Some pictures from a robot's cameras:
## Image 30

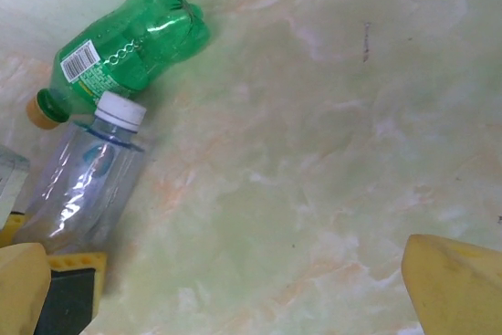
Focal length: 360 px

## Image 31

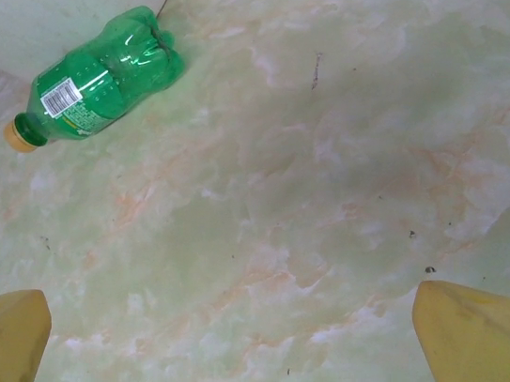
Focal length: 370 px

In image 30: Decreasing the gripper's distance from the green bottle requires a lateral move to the left.
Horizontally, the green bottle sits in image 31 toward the left.
